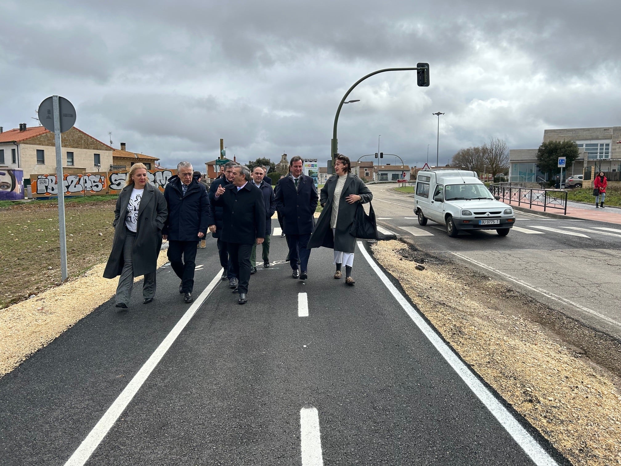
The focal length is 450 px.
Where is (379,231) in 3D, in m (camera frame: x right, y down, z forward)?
(2.17, -0.05, 14.23)

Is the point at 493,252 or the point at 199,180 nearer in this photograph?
the point at 199,180

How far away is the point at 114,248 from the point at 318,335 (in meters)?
2.86

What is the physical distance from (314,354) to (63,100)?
244 inches

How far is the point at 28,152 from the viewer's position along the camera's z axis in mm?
47875

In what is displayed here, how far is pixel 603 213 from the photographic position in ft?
68.3

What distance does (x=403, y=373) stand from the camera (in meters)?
3.77

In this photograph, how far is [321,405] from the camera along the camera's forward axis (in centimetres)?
324

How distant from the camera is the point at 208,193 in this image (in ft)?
23.4

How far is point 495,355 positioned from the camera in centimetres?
417

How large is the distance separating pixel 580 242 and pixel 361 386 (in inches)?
415

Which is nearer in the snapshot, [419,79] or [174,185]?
[174,185]

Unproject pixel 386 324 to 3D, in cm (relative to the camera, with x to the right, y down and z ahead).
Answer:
(85, 103, 505)

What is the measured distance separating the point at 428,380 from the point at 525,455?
1042 mm

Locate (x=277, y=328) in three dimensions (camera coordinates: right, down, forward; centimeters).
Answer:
(-37, 106, 500)

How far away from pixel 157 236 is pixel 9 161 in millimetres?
52647

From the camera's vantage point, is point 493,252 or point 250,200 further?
point 493,252

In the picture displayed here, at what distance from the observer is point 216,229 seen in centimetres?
693

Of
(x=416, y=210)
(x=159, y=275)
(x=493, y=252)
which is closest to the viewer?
(x=159, y=275)

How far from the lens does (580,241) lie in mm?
11883

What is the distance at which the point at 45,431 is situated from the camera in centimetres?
297

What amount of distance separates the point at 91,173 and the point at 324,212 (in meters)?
33.2

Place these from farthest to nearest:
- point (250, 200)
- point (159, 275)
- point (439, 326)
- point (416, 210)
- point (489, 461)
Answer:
point (416, 210) → point (159, 275) → point (250, 200) → point (439, 326) → point (489, 461)
